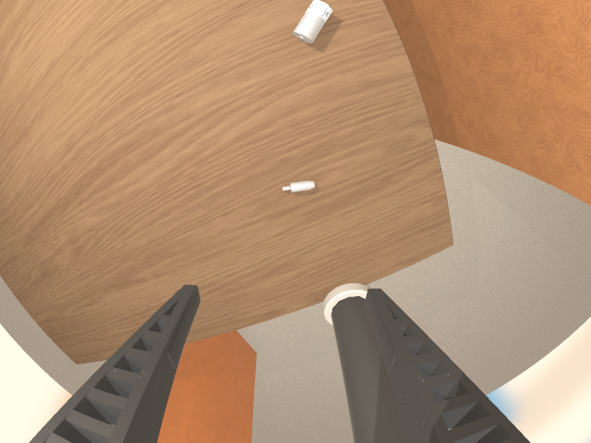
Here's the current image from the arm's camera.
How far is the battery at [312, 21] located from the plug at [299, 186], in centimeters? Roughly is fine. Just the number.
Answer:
20
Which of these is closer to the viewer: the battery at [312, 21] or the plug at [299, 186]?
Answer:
battery
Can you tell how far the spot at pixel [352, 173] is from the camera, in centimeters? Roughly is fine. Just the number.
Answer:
35
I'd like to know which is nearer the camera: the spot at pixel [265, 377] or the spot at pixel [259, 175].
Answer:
spot at pixel [259, 175]
